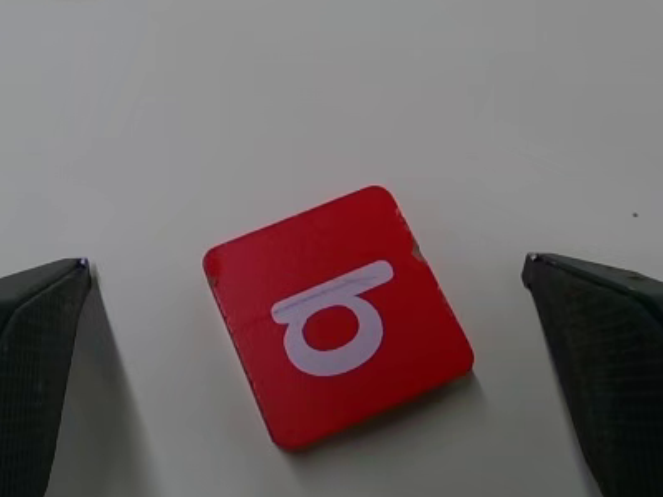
Question: What gripper opening do I need for the red square tile at [343, 328]?
Answer: around 3.0 cm

